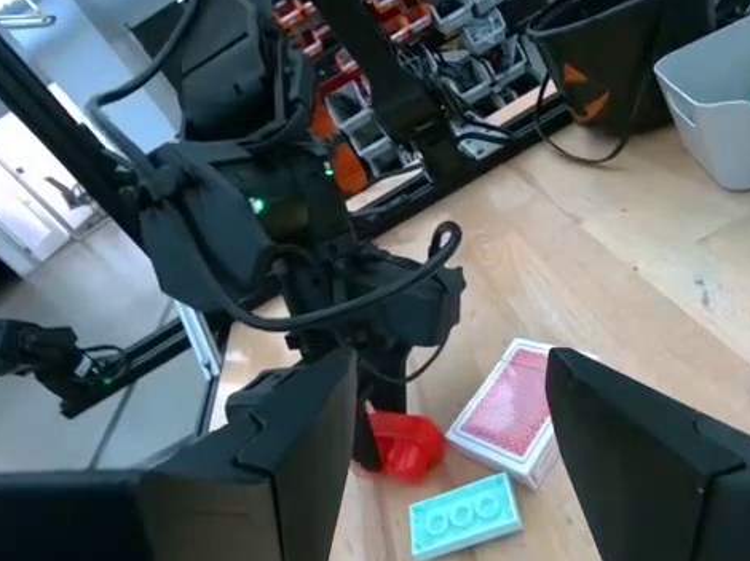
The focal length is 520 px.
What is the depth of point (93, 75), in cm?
438.0
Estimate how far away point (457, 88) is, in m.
2.199
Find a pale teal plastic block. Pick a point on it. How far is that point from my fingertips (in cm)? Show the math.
Where the fingertips would meet: at (451, 368), depth ≈ 10.9 cm
Pale teal plastic block: at (465, 517), depth ≈ 29.3 cm
Forward = object depth - fingertip depth = 29.3 - 10.9 = 18.4 cm
Right of the fingertips ≈ 2.6 cm
Down from the fingertips ≈ 11.6 cm
Total distance = sqrt(forward^2 + right^2 + down^2) = sqrt(18.4^2 + 2.6^2 + 11.6^2) = 21.9 cm
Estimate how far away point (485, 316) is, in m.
0.439
